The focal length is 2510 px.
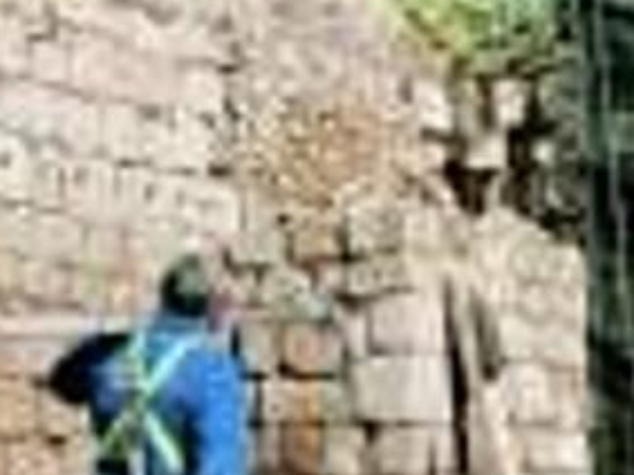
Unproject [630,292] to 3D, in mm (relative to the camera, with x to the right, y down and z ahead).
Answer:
(3009, 522, 24697)

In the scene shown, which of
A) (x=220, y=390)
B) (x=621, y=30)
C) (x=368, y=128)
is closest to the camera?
(x=220, y=390)

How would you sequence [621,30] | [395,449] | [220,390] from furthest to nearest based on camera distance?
1. [621,30]
2. [395,449]
3. [220,390]

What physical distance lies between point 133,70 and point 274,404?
2.08 metres

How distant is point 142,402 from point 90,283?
6126mm

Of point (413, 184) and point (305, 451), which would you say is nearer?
point (305, 451)

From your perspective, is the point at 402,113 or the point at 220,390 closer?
the point at 220,390

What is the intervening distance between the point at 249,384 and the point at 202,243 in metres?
1.17

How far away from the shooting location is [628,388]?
968 inches

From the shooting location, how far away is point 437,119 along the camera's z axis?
18.0 metres

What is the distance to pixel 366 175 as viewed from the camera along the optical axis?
16.7 meters

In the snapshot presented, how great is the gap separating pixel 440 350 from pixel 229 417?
641 cm

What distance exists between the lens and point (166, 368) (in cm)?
757

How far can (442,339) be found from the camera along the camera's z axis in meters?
13.9

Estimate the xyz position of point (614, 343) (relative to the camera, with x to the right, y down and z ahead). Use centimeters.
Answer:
(287, 102, 2480)

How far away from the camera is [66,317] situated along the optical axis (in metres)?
12.8

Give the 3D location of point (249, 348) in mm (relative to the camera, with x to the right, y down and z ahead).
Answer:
(-376, 619, 14081)

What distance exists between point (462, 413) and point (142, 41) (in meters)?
2.80

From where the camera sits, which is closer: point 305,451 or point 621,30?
point 305,451

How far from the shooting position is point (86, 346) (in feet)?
25.8

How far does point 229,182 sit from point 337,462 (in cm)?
232

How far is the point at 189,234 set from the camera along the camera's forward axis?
1484 cm

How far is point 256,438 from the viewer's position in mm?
14059
